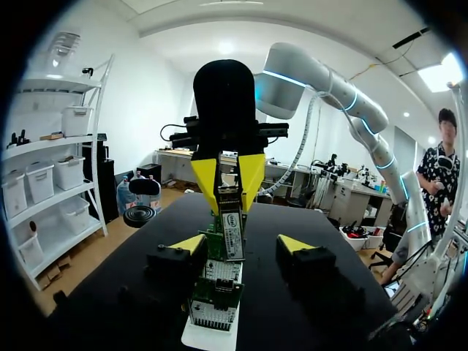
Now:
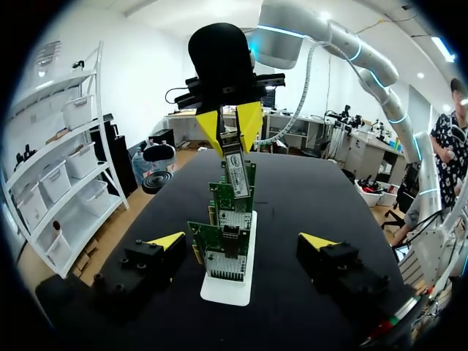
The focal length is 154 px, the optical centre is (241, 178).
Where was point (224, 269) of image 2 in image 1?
[211, 319]
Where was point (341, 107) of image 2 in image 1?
[327, 156]
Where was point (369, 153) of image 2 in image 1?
[354, 199]
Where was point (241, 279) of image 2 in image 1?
[227, 329]
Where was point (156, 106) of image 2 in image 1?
[149, 138]
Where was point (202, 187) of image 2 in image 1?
[189, 231]
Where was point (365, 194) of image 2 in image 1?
[351, 240]
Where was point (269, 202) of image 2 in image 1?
[255, 252]
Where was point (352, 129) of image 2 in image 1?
[338, 177]
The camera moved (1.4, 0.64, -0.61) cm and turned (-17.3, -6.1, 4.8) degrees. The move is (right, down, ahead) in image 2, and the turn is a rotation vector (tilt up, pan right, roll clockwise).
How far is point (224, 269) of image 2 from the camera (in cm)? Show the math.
In image 1: (211, 319)
Lens distortion: too large to triangulate
Depth by eye ~ 17.8 cm
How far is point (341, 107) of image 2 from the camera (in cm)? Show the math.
In image 1: (327, 156)
Lens distortion: too large to triangulate
Depth by eye ~ 231.1 cm
